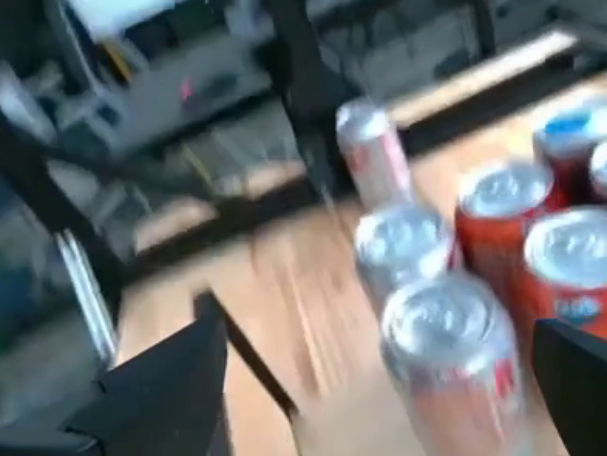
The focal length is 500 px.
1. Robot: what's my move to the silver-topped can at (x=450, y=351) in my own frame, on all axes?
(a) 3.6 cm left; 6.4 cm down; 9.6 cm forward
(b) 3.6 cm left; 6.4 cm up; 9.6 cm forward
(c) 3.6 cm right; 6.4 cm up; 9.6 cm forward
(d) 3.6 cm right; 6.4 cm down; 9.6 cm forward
(d) 3.6 cm right; 6.4 cm down; 9.6 cm forward
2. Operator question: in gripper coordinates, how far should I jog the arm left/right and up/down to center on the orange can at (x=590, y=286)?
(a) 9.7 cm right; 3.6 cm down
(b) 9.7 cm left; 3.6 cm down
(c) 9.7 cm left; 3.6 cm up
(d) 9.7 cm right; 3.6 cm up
(a) 9.7 cm right; 3.6 cm down
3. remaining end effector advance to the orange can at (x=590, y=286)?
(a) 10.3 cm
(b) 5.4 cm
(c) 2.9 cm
(a) 10.3 cm
